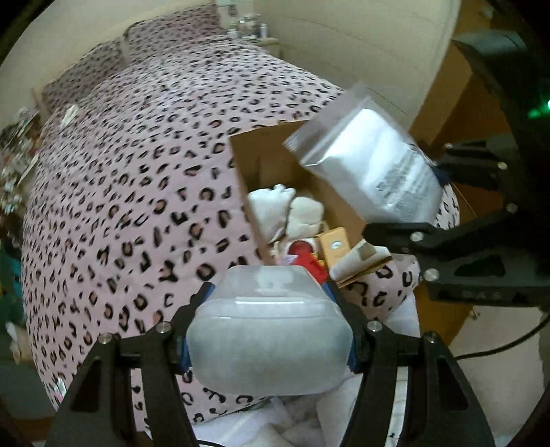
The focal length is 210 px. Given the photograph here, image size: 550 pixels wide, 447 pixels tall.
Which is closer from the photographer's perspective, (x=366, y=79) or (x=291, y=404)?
(x=291, y=404)

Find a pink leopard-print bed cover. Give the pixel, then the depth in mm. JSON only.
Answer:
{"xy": [137, 172], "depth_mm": 469}

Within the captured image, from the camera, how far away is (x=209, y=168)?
45.3 centimetres

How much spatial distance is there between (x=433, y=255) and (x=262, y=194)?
29.4 cm

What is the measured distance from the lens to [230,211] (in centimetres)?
41.9

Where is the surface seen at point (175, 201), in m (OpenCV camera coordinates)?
(-0.202, -0.062, 0.420)

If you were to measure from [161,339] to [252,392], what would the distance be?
0.148ft

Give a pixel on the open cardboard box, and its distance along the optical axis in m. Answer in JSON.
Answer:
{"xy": [261, 161], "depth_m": 0.336}

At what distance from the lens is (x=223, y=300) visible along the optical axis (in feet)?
0.256

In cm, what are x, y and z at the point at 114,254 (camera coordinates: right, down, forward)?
(-34.4, 5.5, 37.9)

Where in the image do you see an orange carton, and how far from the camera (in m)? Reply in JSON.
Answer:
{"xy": [335, 246], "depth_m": 0.328}

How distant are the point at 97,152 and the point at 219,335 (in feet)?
2.642

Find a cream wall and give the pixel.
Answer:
[361,51]

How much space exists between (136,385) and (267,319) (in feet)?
1.420

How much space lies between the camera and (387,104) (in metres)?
0.935

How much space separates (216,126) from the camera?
516 mm

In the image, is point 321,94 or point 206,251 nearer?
point 206,251

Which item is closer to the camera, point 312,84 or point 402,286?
point 402,286

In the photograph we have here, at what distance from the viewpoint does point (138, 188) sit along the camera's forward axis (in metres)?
0.445

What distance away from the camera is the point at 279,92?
1.927 ft

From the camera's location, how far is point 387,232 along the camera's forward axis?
0.101 metres

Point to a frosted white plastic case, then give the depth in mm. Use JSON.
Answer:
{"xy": [270, 330], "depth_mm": 71}
